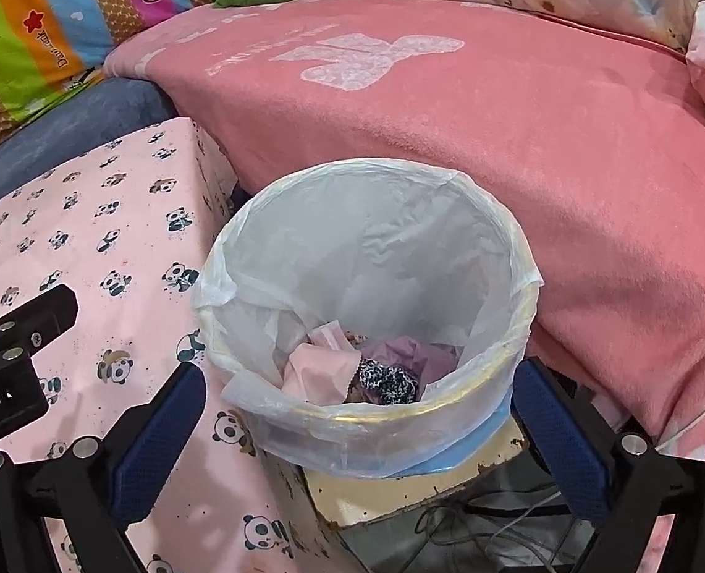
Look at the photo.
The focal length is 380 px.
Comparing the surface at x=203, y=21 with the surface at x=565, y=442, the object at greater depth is the surface at x=203, y=21.
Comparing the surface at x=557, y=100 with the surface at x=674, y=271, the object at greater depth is the surface at x=557, y=100.
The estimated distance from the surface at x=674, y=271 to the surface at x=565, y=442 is 25 cm.
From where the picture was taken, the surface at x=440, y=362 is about 38 cm away.
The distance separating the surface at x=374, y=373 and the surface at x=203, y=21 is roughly 106 cm.
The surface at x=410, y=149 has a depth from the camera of 35 cm.
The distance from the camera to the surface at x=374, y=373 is 37 cm.
